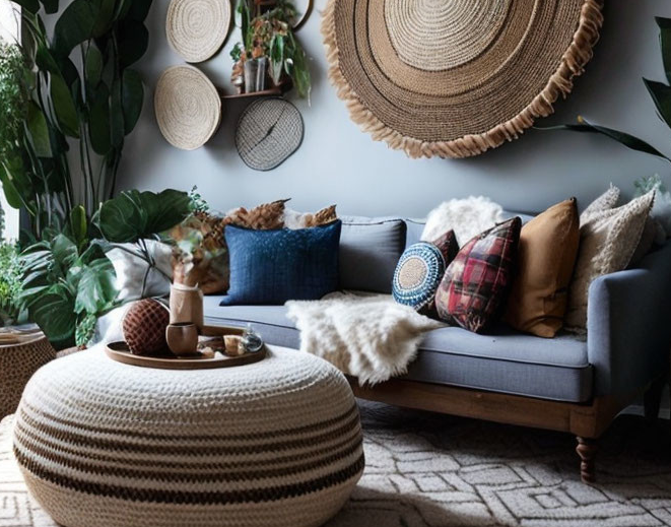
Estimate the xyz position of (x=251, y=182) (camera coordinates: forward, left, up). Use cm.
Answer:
(400, 42, 40)

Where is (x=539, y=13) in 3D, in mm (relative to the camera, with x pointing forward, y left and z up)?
(3218, -787, 964)

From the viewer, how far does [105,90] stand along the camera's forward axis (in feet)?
13.6

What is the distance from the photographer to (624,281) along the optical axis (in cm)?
242

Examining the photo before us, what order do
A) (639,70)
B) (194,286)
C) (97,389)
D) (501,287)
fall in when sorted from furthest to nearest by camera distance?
1. (639,70)
2. (501,287)
3. (194,286)
4. (97,389)

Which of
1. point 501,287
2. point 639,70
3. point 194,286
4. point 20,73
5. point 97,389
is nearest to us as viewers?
point 97,389

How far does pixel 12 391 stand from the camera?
3.01 m

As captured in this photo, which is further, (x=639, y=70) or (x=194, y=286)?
(x=639, y=70)

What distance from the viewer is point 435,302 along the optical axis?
111 inches

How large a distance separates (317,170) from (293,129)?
223 millimetres

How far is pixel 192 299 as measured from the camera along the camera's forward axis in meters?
2.16

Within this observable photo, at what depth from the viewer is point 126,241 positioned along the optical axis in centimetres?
357

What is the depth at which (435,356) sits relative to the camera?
2608mm

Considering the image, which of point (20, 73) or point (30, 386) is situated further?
point (20, 73)

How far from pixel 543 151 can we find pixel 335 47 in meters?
1.05

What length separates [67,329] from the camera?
12.3 ft

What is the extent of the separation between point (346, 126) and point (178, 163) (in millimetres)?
995

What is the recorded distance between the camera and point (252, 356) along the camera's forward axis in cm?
210

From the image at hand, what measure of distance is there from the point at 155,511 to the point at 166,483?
7cm

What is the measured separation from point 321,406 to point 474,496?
66 cm

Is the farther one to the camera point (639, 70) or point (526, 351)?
point (639, 70)

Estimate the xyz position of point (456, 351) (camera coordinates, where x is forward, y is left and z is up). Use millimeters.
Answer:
(2576, -382, -280)

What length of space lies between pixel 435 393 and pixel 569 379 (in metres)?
0.44
